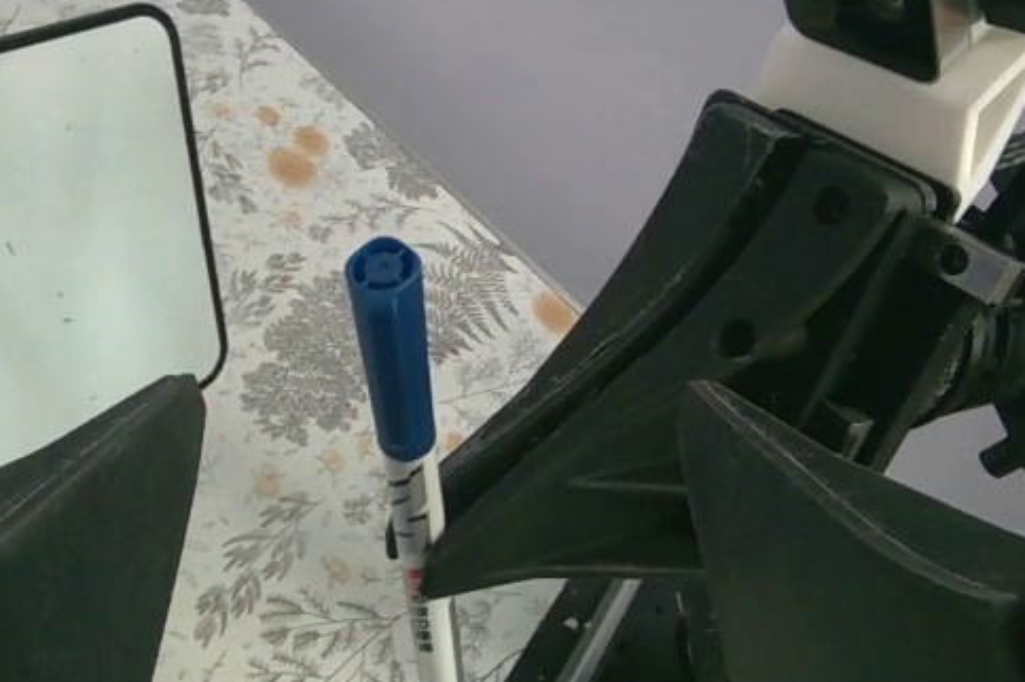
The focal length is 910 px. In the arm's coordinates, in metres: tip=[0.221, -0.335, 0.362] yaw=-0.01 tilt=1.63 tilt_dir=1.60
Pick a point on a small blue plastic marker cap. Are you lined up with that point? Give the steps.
Small blue plastic marker cap: pixel (382, 263)
Where the gripper would land, going straight down: (408, 438)
Gap right in the image: about -0.016 m
Gap up in the image: about 0.015 m
Image right, in the arm's axes = (cos(yaw), sin(yaw)) = (cos(-0.01), sin(-0.01)) = (1.000, -0.010)
Image up, in the arm's axes = (-sin(yaw), cos(yaw)) = (0.010, 1.000)
Move = gap right * image right + gap up * image up = -0.016 * (1.000, -0.010) + 0.015 * (0.010, 1.000) = (-0.016, 0.015) m
Goal = tip + move = (0.221, -0.335) + (-0.016, 0.015) = (0.205, -0.320) m
Length of the move = sqrt((-0.016)^2 + 0.015^2) = 0.022 m
Lined up (within 0.02 m)? 0.022 >= 0.02, so no
